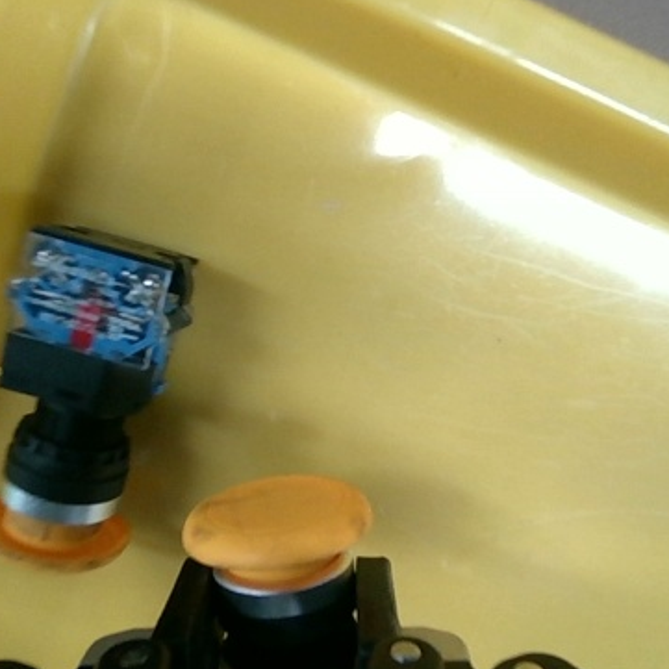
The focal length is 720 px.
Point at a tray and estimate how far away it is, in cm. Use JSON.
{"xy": [534, 288], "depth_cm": 18.2}
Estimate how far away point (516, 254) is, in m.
0.180
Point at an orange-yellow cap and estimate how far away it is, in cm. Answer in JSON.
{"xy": [278, 532], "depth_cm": 13.8}
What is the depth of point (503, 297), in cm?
18.2
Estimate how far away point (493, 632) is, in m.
0.204
